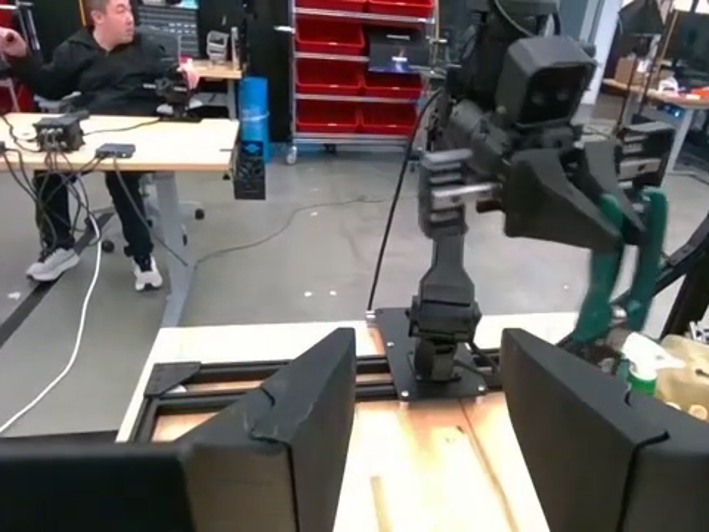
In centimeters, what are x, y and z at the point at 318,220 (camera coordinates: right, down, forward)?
(-23.7, -30.1, 323.1)

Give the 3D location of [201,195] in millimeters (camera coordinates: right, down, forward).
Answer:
(-1086, -500, 3498)

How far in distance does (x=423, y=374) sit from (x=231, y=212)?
2815mm

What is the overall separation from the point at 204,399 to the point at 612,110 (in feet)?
19.450

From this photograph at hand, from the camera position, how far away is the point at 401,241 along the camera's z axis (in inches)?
119.45

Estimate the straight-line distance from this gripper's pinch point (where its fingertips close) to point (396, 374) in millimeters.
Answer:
567

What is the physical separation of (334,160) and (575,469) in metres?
4.483

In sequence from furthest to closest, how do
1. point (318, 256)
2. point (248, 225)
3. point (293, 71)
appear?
1. point (293, 71)
2. point (248, 225)
3. point (318, 256)

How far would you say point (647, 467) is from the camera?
53mm

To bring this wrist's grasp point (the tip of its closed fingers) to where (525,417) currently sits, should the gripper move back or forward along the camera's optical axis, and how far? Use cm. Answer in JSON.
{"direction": "back", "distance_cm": 2.0}

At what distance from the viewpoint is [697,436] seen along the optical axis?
56 mm

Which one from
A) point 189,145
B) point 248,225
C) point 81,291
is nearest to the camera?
point 189,145

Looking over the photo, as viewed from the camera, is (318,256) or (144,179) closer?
(144,179)

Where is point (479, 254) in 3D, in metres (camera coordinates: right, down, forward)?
(0.782, -0.069, 2.946)

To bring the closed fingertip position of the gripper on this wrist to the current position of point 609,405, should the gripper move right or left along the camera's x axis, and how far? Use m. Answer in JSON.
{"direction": "right", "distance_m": 0.018}

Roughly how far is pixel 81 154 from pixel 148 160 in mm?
236

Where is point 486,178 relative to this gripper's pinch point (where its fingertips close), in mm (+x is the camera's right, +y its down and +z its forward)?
(70, -78, 203)

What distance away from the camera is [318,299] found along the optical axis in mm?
2401

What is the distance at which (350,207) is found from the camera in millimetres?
3479

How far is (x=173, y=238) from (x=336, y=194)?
65.92 inches

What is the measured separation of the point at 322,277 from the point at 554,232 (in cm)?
231.3

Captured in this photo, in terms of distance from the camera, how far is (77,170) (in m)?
1.691

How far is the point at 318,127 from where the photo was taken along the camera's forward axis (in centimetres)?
436.3

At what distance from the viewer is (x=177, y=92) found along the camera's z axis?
6.963 ft

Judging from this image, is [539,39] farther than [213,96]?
No

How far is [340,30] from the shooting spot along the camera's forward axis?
4073 millimetres

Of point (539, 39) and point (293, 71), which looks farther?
point (293, 71)
